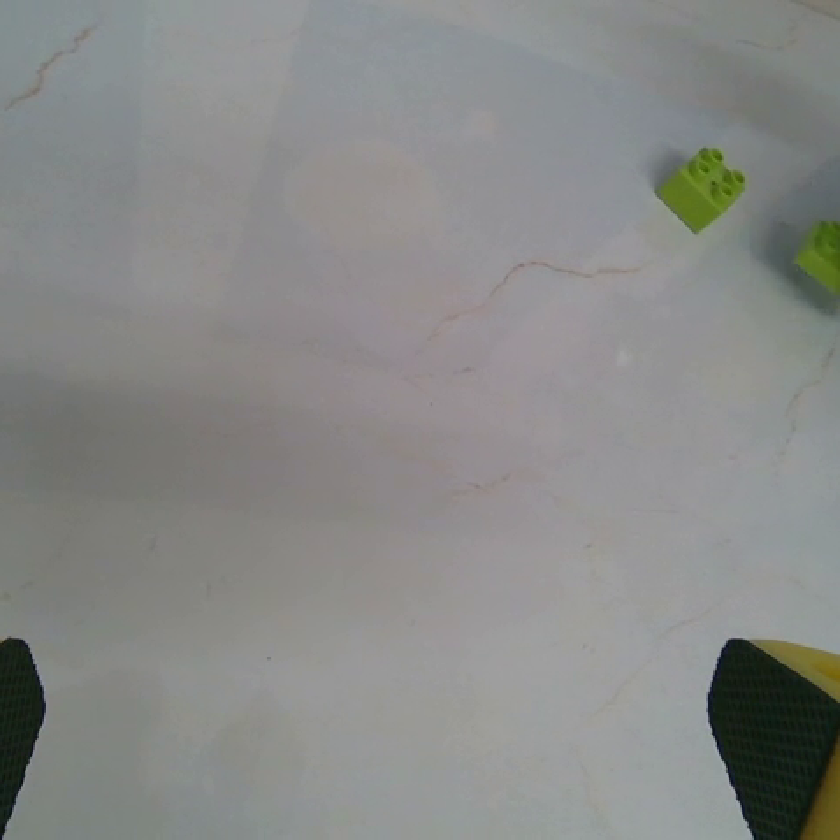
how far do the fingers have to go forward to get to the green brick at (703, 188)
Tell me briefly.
29.8 cm forward.

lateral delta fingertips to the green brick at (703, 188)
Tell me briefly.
I'd say 17.0 cm to the right.

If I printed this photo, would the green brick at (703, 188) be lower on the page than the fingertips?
No.

